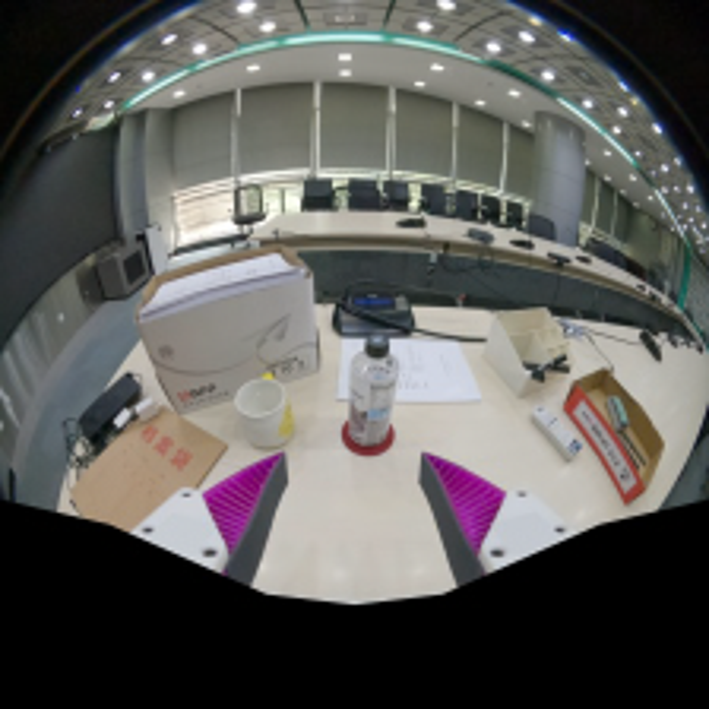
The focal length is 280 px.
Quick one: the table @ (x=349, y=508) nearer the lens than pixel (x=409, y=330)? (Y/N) Y
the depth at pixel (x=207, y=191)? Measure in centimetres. 367.7
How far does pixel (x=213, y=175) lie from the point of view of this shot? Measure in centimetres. 353.9
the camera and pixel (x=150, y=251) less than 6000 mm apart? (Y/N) Y
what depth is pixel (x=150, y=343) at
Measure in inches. 13.9
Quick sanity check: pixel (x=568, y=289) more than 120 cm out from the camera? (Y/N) Y
